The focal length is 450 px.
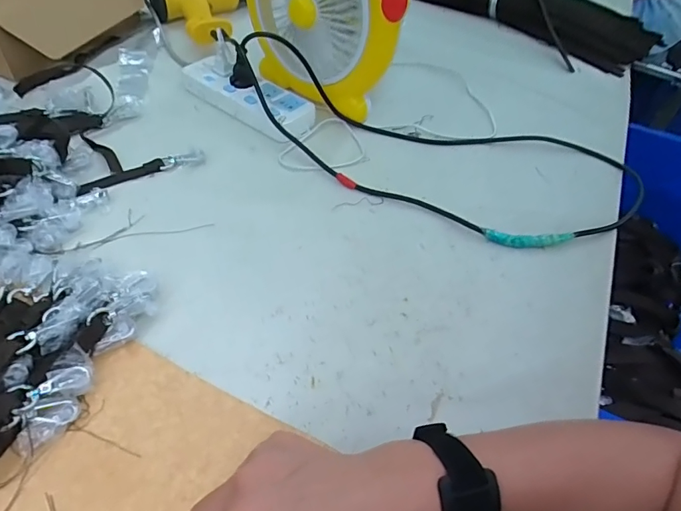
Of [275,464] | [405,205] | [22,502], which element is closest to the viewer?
[275,464]

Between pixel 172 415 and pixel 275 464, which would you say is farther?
pixel 172 415

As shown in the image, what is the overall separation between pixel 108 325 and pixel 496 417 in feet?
1.09

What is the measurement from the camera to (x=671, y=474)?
276 millimetres

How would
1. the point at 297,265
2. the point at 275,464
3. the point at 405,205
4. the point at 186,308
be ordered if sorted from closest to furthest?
the point at 275,464, the point at 186,308, the point at 297,265, the point at 405,205

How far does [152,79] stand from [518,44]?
660mm

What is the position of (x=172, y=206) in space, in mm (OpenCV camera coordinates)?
(-190, -55, 512)

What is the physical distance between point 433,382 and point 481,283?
0.422ft

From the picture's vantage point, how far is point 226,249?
47.5 cm

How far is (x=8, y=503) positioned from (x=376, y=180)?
448mm

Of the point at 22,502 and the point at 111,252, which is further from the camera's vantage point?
the point at 111,252

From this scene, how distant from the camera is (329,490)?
24.9 centimetres

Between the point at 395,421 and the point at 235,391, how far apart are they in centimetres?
13.3

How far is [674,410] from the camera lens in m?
0.77

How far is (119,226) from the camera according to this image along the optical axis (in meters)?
0.48

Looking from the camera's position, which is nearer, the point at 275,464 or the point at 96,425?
the point at 275,464

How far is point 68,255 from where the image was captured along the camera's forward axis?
439 millimetres

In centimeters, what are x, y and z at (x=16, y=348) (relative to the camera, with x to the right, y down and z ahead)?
(-24.4, 7.0, 34.1)

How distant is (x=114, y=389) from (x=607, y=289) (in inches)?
18.72

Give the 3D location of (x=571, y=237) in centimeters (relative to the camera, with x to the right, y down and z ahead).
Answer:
(25.1, -2.0, 49.1)

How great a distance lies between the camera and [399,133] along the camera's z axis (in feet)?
2.05

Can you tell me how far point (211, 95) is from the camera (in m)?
0.63

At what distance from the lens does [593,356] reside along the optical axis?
412 mm
